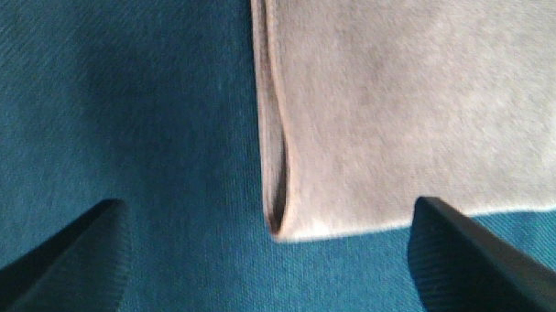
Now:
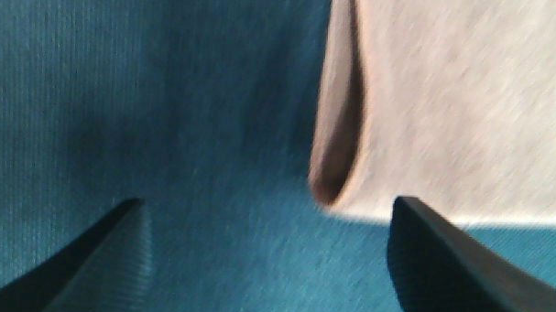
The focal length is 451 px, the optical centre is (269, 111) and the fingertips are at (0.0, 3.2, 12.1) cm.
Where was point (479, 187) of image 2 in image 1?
[405, 196]
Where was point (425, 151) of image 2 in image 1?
[352, 178]
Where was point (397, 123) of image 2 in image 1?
[323, 162]
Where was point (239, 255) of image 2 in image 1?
[219, 275]
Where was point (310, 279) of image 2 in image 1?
[280, 284]
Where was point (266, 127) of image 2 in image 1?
[221, 178]
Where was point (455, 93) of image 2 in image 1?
[373, 129]
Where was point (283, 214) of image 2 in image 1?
[248, 240]
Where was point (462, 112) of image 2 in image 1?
[382, 143]
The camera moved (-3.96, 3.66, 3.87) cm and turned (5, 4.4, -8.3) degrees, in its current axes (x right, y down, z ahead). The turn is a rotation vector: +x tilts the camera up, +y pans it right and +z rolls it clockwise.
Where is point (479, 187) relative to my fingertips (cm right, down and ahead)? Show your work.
Match in image 1: (405, 196)
Lens distortion: small
Corrected for the turn = (405, 196) rotated by (-5, -4.4, 8.3) degrees = (354, 252)
Shift in x = 354 - 479 = -125 px
Pixels from centre = 354 - 269 = 85 px
Depth = (focal length * move right - pixels from centre * move ahead) / shift = (451 * (-3.96) - 85 * 3.87) / (-125) = (-1785.96 - 328.95) / (-125) = -2114.91 / (-125) = 16.9 cm
Right of the camera = (x - centre x) * depth / focal length = (479 - 269) * 16.9 / 451 = 7.9 cm
Down from the camera = (y - centre y) * depth / focal length = (187 - 111) * 16.9 / 451 = 2.8 cm
Offset = (right, down, depth) - fingertips = (7.9, 2.8, 16.9) - (0.0, 3.2, 12.1) = (7.9, -0.4, 4.8) cm
Between the fingers? no
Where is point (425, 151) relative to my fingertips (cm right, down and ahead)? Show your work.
Match in image 1: (352, 178)
Lens distortion: small
Corrected for the turn = (352, 178) rotated by (-5, -4.4, 8.3) degrees = (304, 227)
Shift in x = 304 - 425 = -121 px
Pixels from centre = 304 - 269 = 35 px
Depth = (focal length * move right - pixels from centre * move ahead) / shift = (451 * (-3.96) - 35 * 3.87) / (-121) = (-1785.96 - 135.45) / (-121) = -1921.41 / (-121) = 15.9 cm
Right of the camera = (x - centre x) * depth / focal length = (425 - 269) * 15.9 / 451 = 5.5 cm
Down from the camera = (y - centre y) * depth / focal length = (151 - 111) * 15.9 / 451 = 1.4 cm
Offset = (right, down, depth) - fingertips = (5.5, 1.4, 15.9) - (0.0, 3.2, 12.1) = (5.5, -1.8, 3.8) cm
Between the fingers? no
